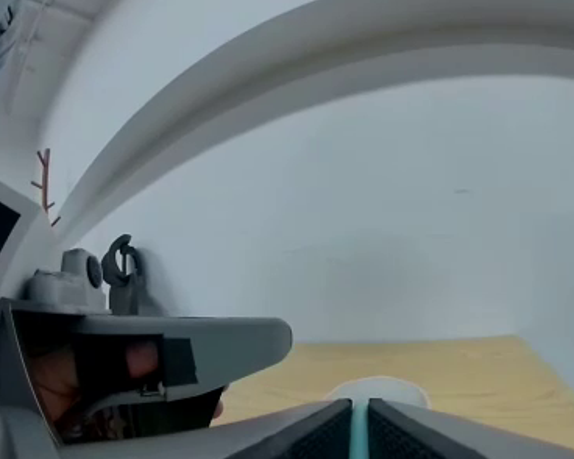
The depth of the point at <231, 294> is 71.8 centimeters.
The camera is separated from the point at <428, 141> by 45.3 centimeters.
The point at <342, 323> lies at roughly 53.8 centimeters from the camera.
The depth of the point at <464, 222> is 40.7 centimeters.
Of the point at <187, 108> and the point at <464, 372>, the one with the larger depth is the point at <187, 108>.
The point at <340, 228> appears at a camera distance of 54.5 centimeters.
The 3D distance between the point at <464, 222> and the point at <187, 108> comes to 85.6 centimeters.
